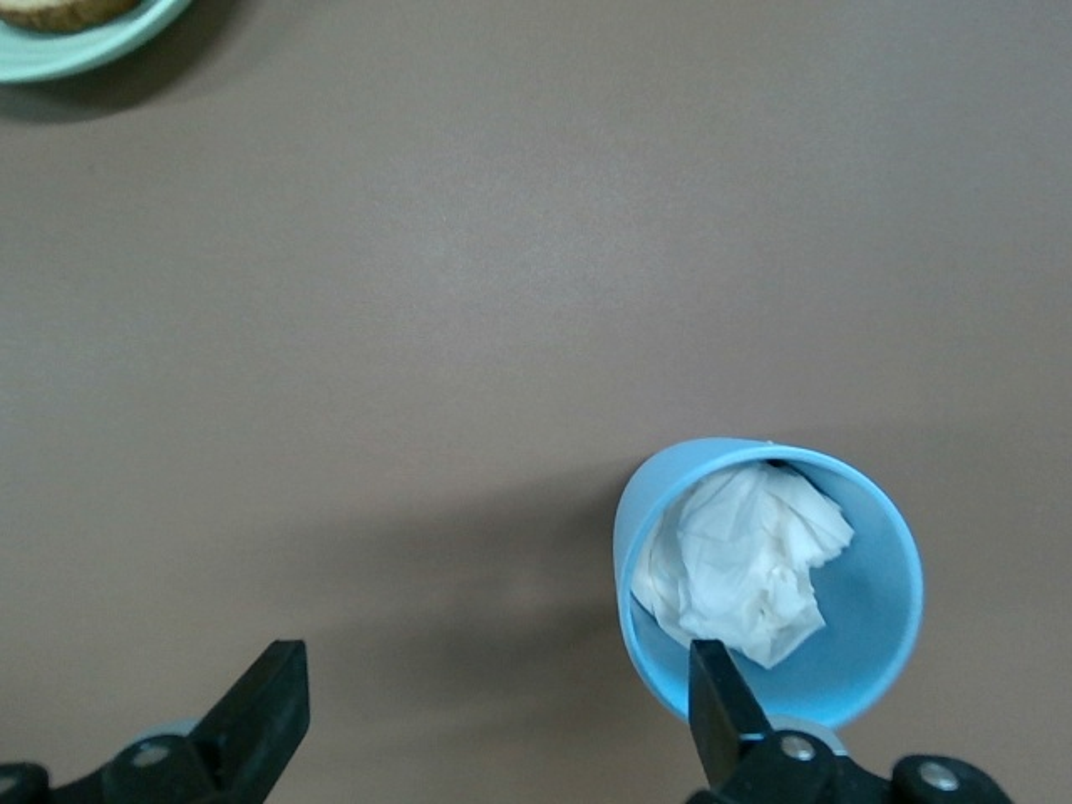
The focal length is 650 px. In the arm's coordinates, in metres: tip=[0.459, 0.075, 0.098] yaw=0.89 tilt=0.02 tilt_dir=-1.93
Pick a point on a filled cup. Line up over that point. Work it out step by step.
Filled cup: at (769, 583)
Going straight down, the gripper lands at: (521, 535)
Gap right in the image ≈ 0.081 m
Gap up in the image ≈ 0.002 m
Image right, in the arm's axes = (cos(yaw), sin(yaw)) = (cos(0.89), sin(0.89)) = (0.629, 0.777)
Image up, in the arm's axes = (-sin(yaw), cos(yaw)) = (-0.777, 0.629)
Move = gap right × image right + gap up × image up = 0.081 × (0.629, 0.777) + 0.002 × (-0.777, 0.629) = (0.049, 0.064) m
Target = tip + move = (0.459, 0.075) + (0.049, 0.064) = (0.508, 0.139) m
Length of the move = √(0.049² + 0.064²) = 0.081 m
Lined up already (within 0.02 m)? 0.081 ≥ 0.02, so no
